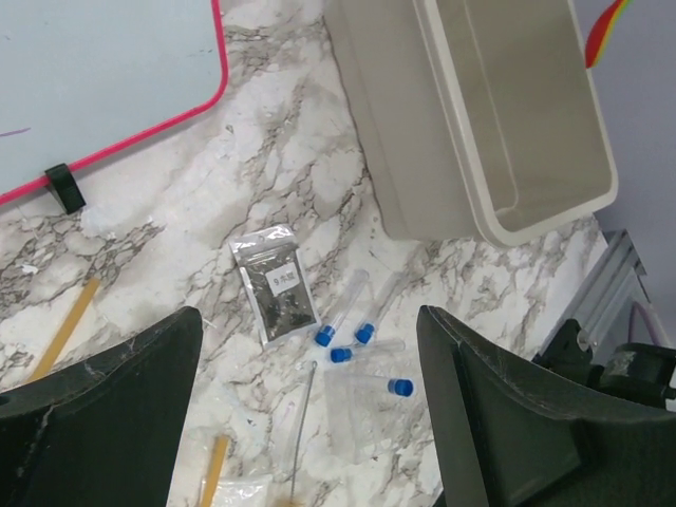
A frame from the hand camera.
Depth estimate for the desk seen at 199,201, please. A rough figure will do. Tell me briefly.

Around 14 in.

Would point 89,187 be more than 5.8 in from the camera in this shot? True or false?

True

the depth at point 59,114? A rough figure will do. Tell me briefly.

Looks like 11 in.

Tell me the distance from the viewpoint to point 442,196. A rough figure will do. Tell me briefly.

I'd say 15 in.

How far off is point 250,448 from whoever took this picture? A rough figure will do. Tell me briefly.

14 in, roughly.

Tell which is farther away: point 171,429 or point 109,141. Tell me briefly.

Point 109,141 is more distant.

